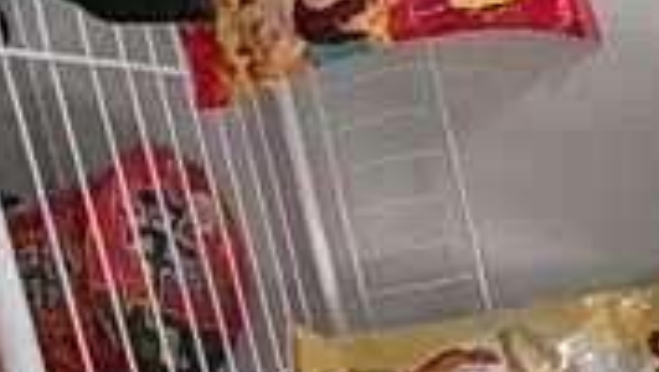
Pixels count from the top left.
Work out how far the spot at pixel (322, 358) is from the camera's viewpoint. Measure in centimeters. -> Somewhere near 45.5 centimeters.
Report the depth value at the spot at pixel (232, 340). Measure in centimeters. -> The camera is 51.7 centimeters from the spot at pixel (232, 340).
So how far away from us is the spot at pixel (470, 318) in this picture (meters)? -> Maybe 0.460 meters.
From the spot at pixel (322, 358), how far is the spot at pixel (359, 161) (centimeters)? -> About 13.0 centimeters, straight-line.
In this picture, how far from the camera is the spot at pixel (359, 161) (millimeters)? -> I'd say 519 millimeters.
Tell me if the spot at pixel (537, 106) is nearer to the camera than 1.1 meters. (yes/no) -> yes
